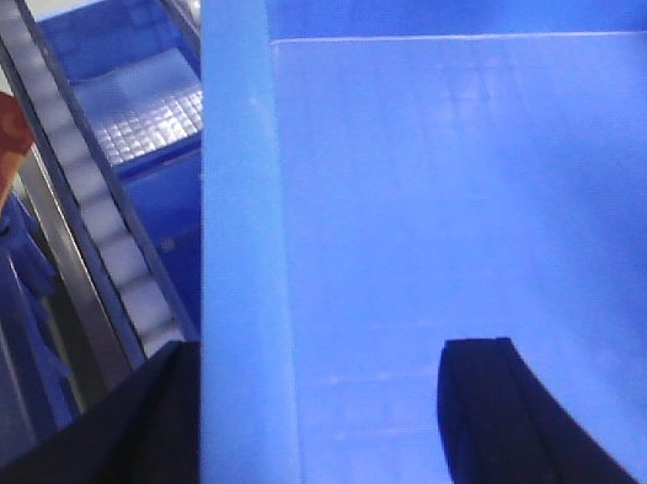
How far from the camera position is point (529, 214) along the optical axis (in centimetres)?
30.5

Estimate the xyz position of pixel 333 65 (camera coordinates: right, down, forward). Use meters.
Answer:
(0.006, -0.101, 0.341)

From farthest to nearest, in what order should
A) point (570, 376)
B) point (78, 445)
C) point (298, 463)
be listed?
point (570, 376) → point (298, 463) → point (78, 445)

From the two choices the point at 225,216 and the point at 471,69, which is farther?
the point at 471,69

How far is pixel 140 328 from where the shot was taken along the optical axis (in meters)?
0.38

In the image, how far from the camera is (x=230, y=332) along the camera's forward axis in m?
0.12

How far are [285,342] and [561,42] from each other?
0.31 meters

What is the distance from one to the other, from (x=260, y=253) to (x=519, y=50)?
277 millimetres

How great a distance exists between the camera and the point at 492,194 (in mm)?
308

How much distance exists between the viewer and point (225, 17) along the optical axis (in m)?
0.18

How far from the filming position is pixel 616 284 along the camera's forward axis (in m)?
0.29

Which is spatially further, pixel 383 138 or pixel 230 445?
pixel 383 138

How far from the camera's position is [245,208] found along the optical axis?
14.4 centimetres

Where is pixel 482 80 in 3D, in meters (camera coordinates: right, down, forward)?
(0.091, -0.092, 0.338)

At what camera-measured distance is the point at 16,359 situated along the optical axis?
0.33 metres

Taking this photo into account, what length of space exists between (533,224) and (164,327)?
0.23 m

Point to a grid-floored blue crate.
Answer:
(140, 105)
